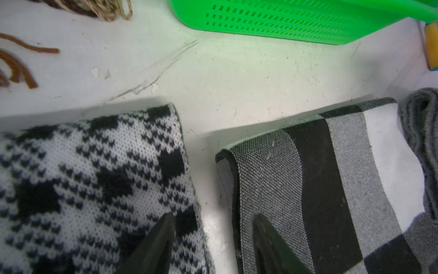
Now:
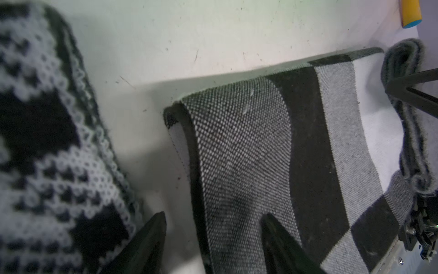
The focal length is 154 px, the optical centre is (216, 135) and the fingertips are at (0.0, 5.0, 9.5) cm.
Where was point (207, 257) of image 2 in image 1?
[239, 252]
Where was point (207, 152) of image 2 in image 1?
[244, 182]
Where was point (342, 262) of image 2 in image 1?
out of view
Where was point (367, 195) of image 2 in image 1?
[383, 231]
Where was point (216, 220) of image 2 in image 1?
[247, 227]
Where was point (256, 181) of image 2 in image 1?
[274, 204]
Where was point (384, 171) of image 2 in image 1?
[403, 211]
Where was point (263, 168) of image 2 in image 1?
[280, 195]
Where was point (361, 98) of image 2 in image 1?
[374, 142]
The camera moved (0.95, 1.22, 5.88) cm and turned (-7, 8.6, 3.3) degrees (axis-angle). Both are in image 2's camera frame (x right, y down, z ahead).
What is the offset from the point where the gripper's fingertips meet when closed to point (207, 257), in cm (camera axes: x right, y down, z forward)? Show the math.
Same point in image 1: (239, 252)
Lens distortion: small
Corrected for the turn = (239, 252) rotated by (7, -8.6, -3.3) degrees = (220, 223)
Shift in y = 223 − 257 = -34 px
Pixels from centre = 223 − 135 = 88 px
Depth = (focal length × move down − pixels from centre × move ahead) / shift = (154 × 1.22 − 88 × 5.88) / (-34) = (187.88 − 517.44) / (-34) = -329.56 / (-34) = 9.7 cm
Right of the camera ≈ -0.6 cm
Down from the camera ≈ 7.2 cm
From the fingertips = (right, down, depth) − fingertips = (-0.6, 7.2, 9.7) − (0.0, 5.0, 9.5) = (-0.6, 2.2, 0.2) cm
Would closing now pinch that exact spot? no
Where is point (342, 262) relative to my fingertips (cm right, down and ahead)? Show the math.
Same point in image 1: out of view, so can't triangulate
Depth by eye ≈ 15.7 cm
Right of the camera ≈ 12.9 cm
Down from the camera ≈ 12.3 cm
From the fingertips = (right, down, depth) − fingertips = (12.9, 12.3, 15.7) − (0.0, 5.0, 9.5) = (12.9, 7.3, 6.2) cm
Would closing now pinch that exact spot? no
